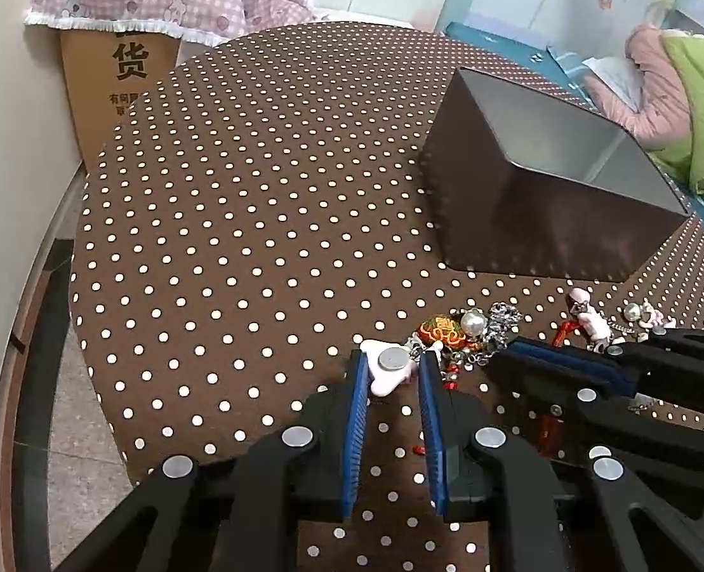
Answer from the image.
At what distance from the camera does the round table near [239, 211] appear? Report lengths in cm. A rough figure will do. Number only. 18
At what distance from the camera does the spot at pixel [465, 387] appear? Report lengths in cm. A rough figure will do. Number only. 15
At what distance from the camera does the pale pink charm near [386, 373] appear? Report lengths in cm. A rough figure will do. Number only. 13
